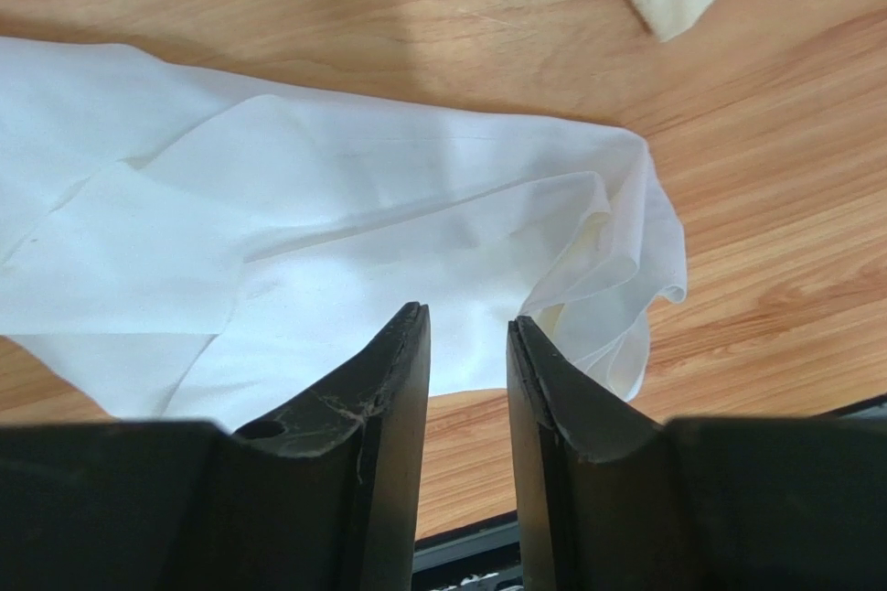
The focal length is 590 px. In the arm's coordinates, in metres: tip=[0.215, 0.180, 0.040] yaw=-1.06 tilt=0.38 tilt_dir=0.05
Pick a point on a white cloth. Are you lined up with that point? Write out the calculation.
White cloth: at (180, 221)
Spot straight below the gripper: (453, 270)
Offset right in the picture ~ -0.070 m
Offset up in the picture ~ 0.023 m
Picture right, in the arm's axes = (cos(yaw), sin(yaw)) = (cos(-1.06), sin(-1.06)) = (0.489, -0.872)
Picture up, in the arm's axes = (-sin(yaw), cos(yaw)) = (0.872, 0.489)
Move = offset right * picture right + offset up * picture up = -0.070 * (0.489, -0.872) + 0.023 * (0.872, 0.489) = (-0.014, 0.072) m
New position = tip + move = (0.215, 0.180) + (-0.014, 0.072) = (0.201, 0.252) m
Distance to move = sqrt((-0.014)**2 + 0.072**2) = 0.073 m
Lined up (within 0.02 m)? 0.073 >= 0.02, so no
